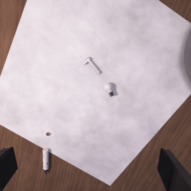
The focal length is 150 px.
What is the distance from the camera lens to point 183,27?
1.023 ft

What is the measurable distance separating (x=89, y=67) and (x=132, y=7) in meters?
0.161

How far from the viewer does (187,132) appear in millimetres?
382

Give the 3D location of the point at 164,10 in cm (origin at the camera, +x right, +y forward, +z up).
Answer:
(14.4, 31.0, 17.8)

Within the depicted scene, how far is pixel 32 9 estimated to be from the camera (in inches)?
14.09

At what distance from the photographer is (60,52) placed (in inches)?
14.81

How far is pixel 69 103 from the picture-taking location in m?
0.414

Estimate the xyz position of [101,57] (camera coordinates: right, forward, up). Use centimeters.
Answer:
(1.5, 36.2, 9.1)

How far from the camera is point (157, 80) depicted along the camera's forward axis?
13.97 inches

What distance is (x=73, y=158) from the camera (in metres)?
0.471

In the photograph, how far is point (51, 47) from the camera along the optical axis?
1.235 ft

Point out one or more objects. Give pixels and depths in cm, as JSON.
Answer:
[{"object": "marker", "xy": [45, 160], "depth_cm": 47.0}, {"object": "hex key", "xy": [91, 64], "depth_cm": 36.4}, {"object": "bulb", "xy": [109, 89], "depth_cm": 36.4}]
